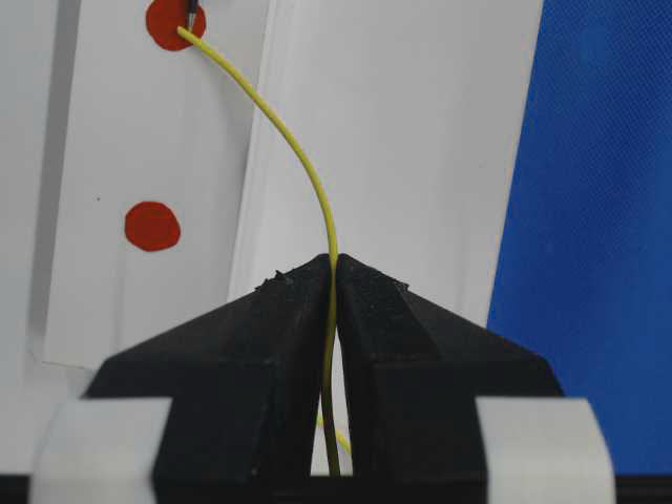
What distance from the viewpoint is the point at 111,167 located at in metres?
0.200

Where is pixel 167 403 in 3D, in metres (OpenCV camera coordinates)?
(-0.016, 0.016, 0.069)

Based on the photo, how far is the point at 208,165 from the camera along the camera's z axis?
0.662ft

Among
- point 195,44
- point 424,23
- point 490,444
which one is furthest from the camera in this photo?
point 424,23

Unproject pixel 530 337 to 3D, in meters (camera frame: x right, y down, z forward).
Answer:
(0.073, 0.032, 0.236)

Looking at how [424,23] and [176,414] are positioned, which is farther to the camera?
[424,23]

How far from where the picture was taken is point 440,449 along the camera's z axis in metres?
0.065

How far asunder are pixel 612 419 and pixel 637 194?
8.1 cm

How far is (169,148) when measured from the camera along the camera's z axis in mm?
201

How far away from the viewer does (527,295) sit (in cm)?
23.5

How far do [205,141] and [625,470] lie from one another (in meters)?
0.190

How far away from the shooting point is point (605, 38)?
22.5 cm

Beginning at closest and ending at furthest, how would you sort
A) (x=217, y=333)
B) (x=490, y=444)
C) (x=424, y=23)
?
(x=490, y=444) < (x=217, y=333) < (x=424, y=23)

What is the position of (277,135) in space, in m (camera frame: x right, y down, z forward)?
(-0.015, -0.037, 0.220)

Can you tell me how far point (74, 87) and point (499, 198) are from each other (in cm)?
14.1

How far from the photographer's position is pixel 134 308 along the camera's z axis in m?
0.206

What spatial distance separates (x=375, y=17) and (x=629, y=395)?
6.32 inches

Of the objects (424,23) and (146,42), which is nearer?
(146,42)

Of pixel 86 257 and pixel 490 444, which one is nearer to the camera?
pixel 490 444

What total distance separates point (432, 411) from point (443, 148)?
0.542ft

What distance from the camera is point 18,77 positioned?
0.695 feet

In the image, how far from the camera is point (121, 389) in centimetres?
7.1

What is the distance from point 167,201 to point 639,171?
0.160 m
